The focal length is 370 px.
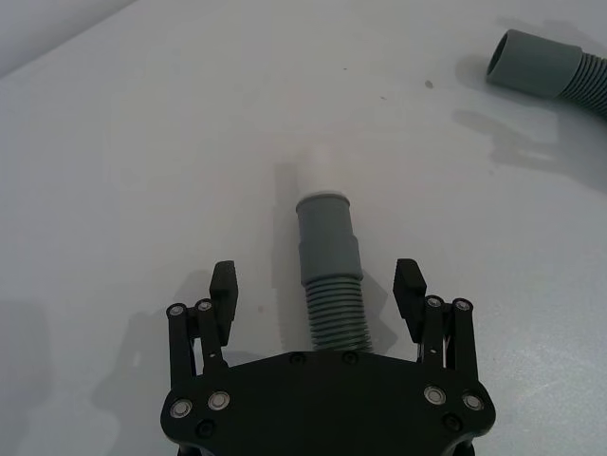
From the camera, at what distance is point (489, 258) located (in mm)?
188

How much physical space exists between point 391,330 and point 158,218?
12.6 centimetres

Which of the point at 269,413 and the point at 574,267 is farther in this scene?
the point at 574,267

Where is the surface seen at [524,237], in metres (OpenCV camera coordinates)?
(0.116, 0.004, 0.194)

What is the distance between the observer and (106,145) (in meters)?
0.201

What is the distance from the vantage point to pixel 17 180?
0.191 meters

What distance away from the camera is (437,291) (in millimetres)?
180

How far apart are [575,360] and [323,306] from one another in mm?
122

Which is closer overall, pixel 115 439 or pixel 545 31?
pixel 115 439

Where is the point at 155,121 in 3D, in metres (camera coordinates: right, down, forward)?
(-0.083, -0.061, 0.209)

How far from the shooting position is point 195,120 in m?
0.210

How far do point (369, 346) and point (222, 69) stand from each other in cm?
17.8

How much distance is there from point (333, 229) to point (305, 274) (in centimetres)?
2.2

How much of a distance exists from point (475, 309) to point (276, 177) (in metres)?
0.119

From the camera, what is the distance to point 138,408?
155mm

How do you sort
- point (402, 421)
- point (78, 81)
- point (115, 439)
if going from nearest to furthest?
point (402, 421), point (115, 439), point (78, 81)

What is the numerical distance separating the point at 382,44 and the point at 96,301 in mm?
222

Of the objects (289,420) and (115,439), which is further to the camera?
(115,439)

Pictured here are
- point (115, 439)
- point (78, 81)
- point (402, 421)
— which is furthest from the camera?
point (78, 81)

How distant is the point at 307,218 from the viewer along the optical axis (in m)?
0.165

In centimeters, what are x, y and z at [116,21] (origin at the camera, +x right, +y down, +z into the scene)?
(-11.9, -13.3, 23.6)

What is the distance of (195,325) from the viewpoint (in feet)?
0.459

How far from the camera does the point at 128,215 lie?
18.7 centimetres
